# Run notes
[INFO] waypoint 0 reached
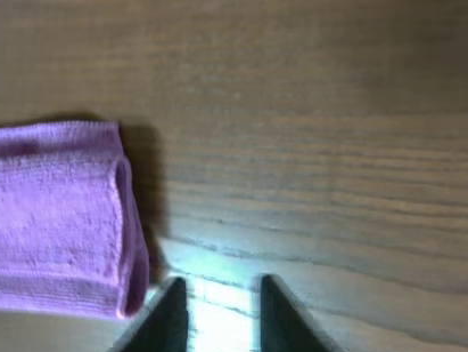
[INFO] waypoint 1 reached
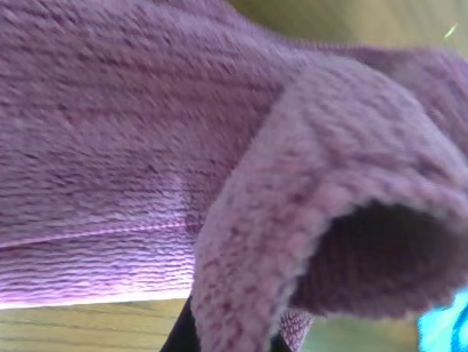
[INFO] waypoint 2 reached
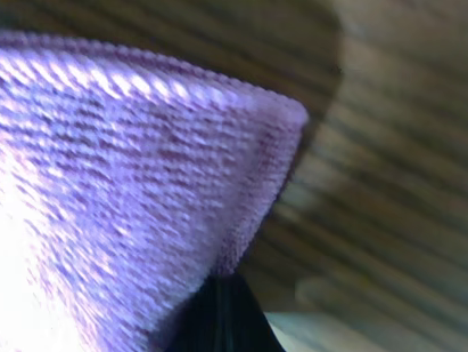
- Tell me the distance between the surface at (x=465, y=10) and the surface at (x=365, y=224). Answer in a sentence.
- A string stretched from the surface at (x=465, y=10) to the surface at (x=365, y=224) would measure 4 cm.
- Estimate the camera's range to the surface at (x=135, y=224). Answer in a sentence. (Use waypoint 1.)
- The depth of the surface at (x=135, y=224) is 12 cm.
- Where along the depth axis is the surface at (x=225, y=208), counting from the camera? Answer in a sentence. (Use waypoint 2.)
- The camera's distance to the surface at (x=225, y=208) comes out to 8 cm.
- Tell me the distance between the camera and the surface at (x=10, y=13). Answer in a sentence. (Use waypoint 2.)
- In camera coordinates, the surface at (x=10, y=13) has a depth of 9 cm.
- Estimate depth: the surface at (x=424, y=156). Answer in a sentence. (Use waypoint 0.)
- The distance between the lens and the surface at (x=424, y=156) is 17 cm.
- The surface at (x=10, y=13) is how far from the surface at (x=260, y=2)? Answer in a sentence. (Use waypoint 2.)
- Between the surface at (x=260, y=2) and the surface at (x=10, y=13), the distance is 6 cm.
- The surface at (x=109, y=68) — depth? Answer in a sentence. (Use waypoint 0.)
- The surface at (x=109, y=68) has a depth from the camera of 21 cm.
